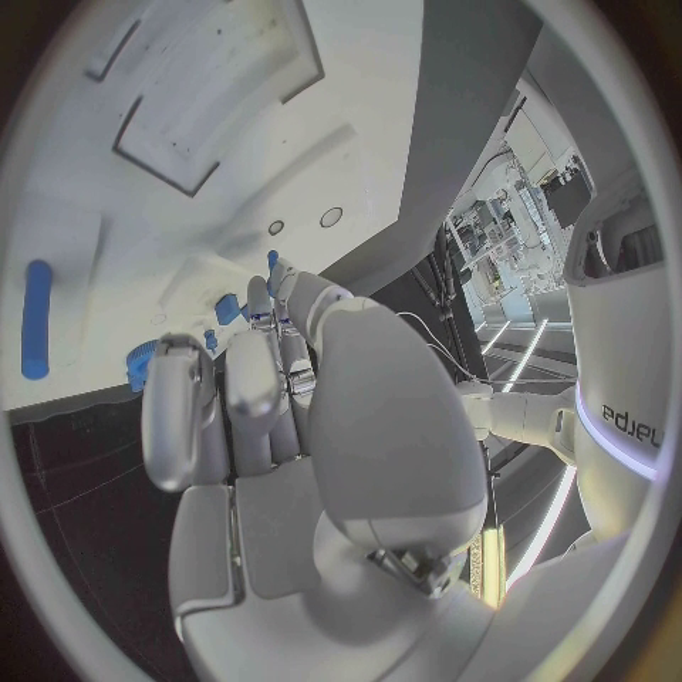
Looking at this photo, what's the depth of the spot at (438, 309) in inches?
=> Approximately 25.3 in.
Which of these two is further from the camera: the spot at (259, 148), the spot at (401, 154)?
=> The spot at (401, 154).
Work out how far the spot at (259, 148) is from the spot at (219, 320). Report lengths in inches.
=> Approximately 5.3 in.
How far back from the lens is the spot at (347, 154) in inches?
=> Approximately 4.1 in.
Any idea how far the spot at (358, 189) is from the spot at (401, 154) in inches?
=> Approximately 1.8 in.
Camera distance of the spot at (358, 189) in inches?
=> Approximately 5.7 in.
Is distance camera to the spot at (219, 320) smaller than 10 in? Reply YES or NO.
=> YES.
